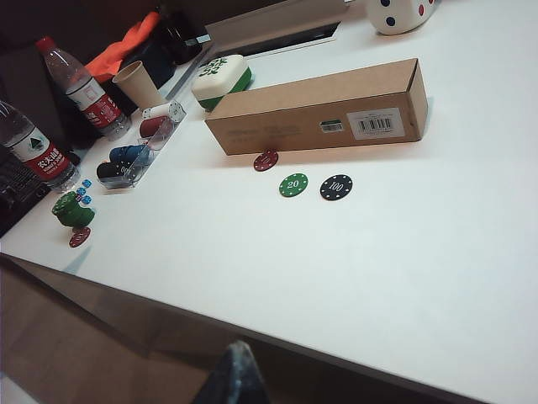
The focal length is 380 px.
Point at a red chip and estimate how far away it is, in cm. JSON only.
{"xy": [267, 159], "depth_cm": 53.8}
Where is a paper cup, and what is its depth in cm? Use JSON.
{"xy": [131, 79], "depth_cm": 80.2}
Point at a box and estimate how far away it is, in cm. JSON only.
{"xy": [368, 105], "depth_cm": 42.5}
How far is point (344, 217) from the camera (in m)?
0.406
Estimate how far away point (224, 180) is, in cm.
55.2
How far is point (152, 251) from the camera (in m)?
0.514
